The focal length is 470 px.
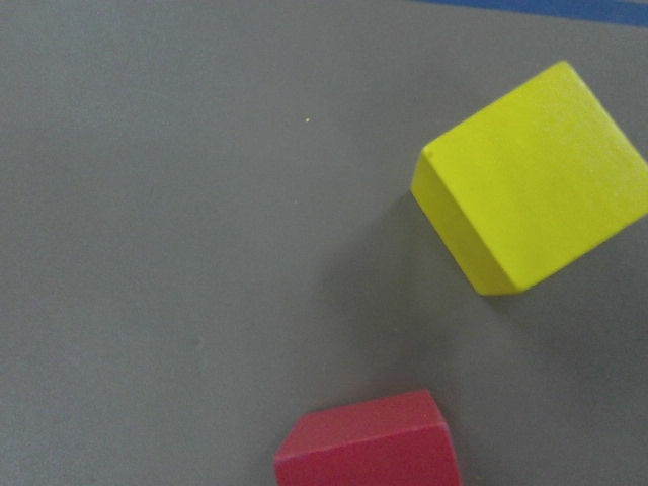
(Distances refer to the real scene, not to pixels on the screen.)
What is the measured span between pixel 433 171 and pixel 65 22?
18.8 centimetres

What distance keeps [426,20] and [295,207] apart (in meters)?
0.10

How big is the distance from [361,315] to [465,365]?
0.04 metres

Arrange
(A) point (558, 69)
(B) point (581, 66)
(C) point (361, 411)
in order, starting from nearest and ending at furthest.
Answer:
(A) point (558, 69), (C) point (361, 411), (B) point (581, 66)

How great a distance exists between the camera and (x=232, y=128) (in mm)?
200

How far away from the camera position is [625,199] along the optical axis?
12.8cm

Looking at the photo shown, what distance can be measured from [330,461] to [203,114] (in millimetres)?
147

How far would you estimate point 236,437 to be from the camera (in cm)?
18.5

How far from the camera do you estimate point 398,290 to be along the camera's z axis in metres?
0.18

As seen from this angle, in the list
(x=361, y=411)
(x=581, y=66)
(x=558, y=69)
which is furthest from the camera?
(x=581, y=66)

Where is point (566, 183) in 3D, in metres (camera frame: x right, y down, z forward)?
(0.067, -0.017, 0.130)

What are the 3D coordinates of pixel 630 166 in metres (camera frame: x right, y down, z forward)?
(0.084, -0.022, 0.129)

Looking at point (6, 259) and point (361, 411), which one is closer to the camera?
point (361, 411)

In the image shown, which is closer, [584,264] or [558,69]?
[558,69]

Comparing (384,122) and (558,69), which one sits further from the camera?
(384,122)

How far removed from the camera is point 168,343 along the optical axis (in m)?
0.19

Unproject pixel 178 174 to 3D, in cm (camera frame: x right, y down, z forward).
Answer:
(-6.2, -3.0, 20.0)

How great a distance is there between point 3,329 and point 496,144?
0.21m

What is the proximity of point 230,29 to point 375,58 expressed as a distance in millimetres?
65

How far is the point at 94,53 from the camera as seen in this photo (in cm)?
21.1

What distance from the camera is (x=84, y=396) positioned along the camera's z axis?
0.19 meters

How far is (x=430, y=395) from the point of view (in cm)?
17.8

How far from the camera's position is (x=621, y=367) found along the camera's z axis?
171 millimetres
